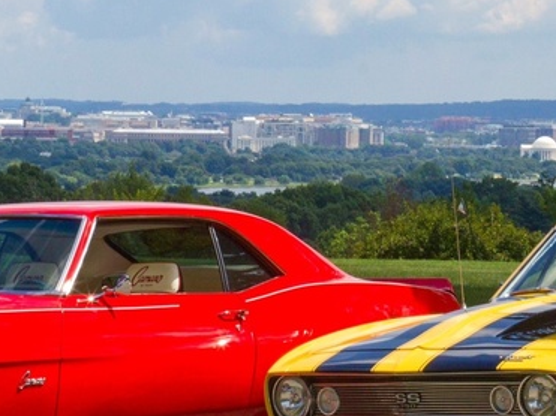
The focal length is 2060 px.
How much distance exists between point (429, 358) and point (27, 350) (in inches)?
70.5

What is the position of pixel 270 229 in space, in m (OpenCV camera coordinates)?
(-0.04, 0.11, 10.90)

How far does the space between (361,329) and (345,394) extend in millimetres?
744

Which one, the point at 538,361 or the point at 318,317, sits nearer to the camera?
the point at 538,361

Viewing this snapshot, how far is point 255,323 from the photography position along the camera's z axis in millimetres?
10364

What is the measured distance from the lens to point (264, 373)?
10295mm

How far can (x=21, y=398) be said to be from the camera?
29.6 ft

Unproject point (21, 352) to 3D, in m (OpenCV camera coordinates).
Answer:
(-1.13, 0.64, 9.03)

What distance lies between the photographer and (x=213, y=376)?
32.7 feet

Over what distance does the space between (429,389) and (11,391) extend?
1.84m

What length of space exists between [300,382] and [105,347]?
983 mm

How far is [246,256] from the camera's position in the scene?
35.0 ft

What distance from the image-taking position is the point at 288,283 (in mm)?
10742

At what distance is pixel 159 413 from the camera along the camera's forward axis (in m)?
9.68

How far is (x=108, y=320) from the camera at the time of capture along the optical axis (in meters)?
9.53

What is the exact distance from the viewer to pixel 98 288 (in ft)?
31.8

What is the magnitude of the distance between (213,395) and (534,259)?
1801mm

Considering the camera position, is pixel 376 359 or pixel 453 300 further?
pixel 453 300

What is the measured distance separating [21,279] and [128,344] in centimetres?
60

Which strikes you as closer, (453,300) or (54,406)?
(54,406)

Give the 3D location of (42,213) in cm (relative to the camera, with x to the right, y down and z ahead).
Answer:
(-115, 3, 1007)
